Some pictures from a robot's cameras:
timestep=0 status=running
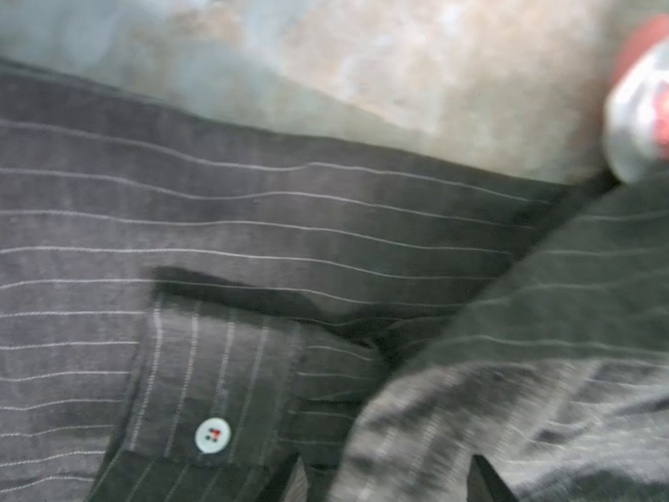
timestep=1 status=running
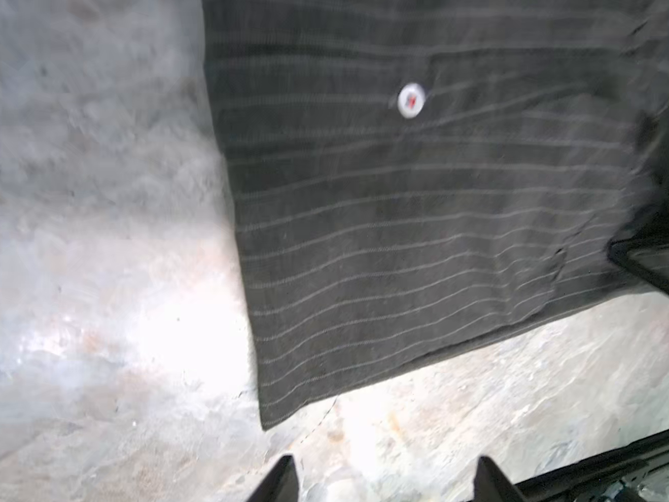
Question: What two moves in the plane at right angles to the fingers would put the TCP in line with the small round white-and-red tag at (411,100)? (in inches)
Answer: right by 0.5 inches, up by 3.3 inches

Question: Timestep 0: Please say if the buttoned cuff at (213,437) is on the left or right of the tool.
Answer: left

